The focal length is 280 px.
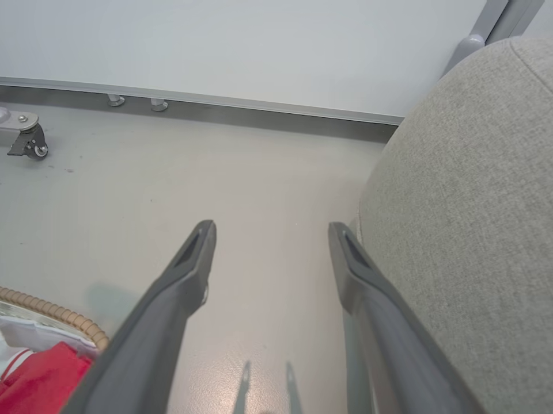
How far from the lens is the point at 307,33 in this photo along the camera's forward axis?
0.45 meters

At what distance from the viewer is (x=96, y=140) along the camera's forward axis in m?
0.56

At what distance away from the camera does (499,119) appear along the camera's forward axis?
174 millimetres

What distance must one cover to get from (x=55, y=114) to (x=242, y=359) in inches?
26.03

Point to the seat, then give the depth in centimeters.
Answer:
(503, 201), 15.4 centimeters

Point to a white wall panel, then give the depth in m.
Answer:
(215, 46), 0.474 m

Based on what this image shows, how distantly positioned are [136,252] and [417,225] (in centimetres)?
38.8

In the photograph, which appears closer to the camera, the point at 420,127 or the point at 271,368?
the point at 420,127

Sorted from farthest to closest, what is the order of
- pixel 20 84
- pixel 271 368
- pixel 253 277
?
pixel 20 84
pixel 253 277
pixel 271 368

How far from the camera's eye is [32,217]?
1.460ft

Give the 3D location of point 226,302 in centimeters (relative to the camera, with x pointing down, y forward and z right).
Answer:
(13.4, 39.5, -7.1)

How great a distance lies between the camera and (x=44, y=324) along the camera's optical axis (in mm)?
244

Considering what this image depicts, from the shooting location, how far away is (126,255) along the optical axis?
42.1 cm

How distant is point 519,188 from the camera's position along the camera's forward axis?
149 mm

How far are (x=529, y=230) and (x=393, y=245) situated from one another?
11.1 cm

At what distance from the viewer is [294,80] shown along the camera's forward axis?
513 mm

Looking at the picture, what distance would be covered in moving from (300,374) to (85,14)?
640mm

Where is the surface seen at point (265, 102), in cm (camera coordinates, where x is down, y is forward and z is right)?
(-20.5, 55.1, -2.2)

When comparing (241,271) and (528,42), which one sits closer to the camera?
(528,42)

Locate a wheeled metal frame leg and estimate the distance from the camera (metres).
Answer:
(29, 141), 0.477 metres
